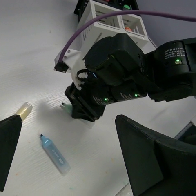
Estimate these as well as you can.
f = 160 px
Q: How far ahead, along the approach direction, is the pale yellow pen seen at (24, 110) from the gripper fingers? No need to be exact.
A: 14 cm
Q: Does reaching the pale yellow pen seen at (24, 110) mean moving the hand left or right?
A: Left
